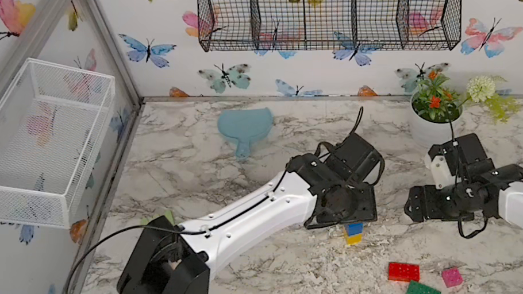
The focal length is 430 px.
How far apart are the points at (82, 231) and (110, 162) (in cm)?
20.2
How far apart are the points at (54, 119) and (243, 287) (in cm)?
53.9
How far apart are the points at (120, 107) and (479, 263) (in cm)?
100.9
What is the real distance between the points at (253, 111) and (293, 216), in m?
0.689
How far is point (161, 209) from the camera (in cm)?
101.4
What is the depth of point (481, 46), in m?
1.146
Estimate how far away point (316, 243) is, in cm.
95.3
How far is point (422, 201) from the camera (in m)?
0.822
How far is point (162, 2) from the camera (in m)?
1.027
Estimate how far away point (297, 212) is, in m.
0.572
